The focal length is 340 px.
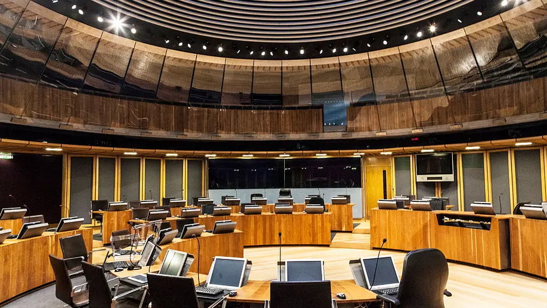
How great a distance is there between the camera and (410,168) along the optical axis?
11.9m

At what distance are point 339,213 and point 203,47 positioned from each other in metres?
6.34

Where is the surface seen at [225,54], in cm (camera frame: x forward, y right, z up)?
(998, -140, 291)

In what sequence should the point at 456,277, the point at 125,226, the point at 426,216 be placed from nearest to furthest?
1. the point at 456,277
2. the point at 426,216
3. the point at 125,226

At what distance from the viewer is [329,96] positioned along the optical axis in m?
11.5

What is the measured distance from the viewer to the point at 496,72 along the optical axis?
891 centimetres

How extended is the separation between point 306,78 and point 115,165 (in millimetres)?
7065

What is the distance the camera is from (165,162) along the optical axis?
40.1 ft

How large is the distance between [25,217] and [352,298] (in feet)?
23.2

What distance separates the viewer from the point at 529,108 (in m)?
7.98

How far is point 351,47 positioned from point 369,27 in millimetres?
934

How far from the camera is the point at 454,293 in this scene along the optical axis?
5.10 metres

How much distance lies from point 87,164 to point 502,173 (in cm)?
1246

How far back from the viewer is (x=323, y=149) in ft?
35.7

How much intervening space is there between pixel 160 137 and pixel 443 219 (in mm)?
7687

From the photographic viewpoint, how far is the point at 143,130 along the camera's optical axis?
991cm

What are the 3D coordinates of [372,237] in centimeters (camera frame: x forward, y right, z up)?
(821, 239, -200)

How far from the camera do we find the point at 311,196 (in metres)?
11.7

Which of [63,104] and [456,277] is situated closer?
[456,277]

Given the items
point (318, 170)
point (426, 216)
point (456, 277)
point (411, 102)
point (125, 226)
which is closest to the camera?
point (456, 277)

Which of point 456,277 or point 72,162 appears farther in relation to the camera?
point 72,162

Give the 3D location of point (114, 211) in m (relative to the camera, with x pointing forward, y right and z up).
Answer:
(8.61, -4.00, -1.44)
